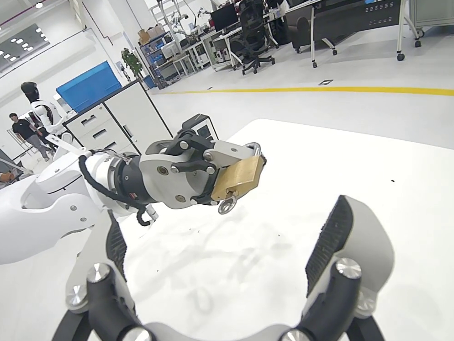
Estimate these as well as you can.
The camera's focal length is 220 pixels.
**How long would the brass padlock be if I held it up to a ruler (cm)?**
about 5.3 cm

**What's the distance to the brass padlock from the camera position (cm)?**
about 19.2 cm

